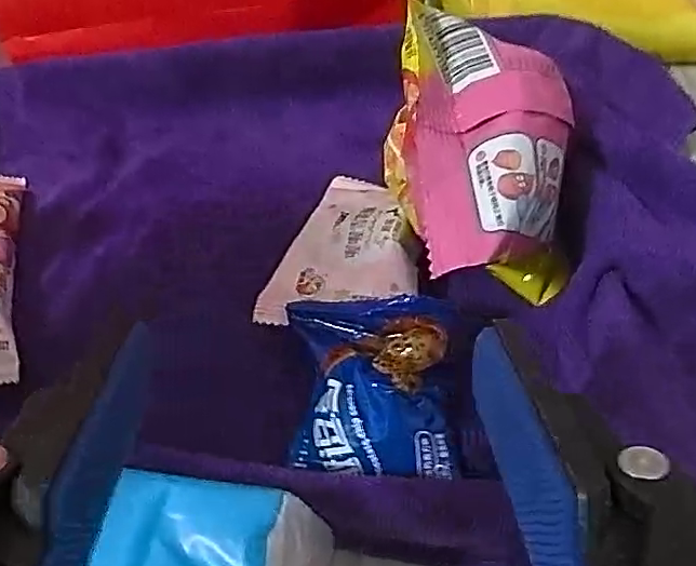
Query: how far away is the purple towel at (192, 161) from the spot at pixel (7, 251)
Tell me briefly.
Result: Just about 9.4 centimetres.
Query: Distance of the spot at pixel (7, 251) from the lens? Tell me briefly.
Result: Somewhere near 25.8 centimetres.
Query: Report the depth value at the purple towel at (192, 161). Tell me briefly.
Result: I'd say 29.3 centimetres.
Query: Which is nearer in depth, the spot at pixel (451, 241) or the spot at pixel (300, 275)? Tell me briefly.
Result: The spot at pixel (451, 241), it seems.
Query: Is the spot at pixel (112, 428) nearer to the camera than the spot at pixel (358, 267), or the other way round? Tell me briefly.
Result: The nearer one is the spot at pixel (112, 428).
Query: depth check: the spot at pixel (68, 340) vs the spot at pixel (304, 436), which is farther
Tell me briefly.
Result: That's the spot at pixel (68, 340).
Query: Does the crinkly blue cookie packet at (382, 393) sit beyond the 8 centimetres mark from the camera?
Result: Yes
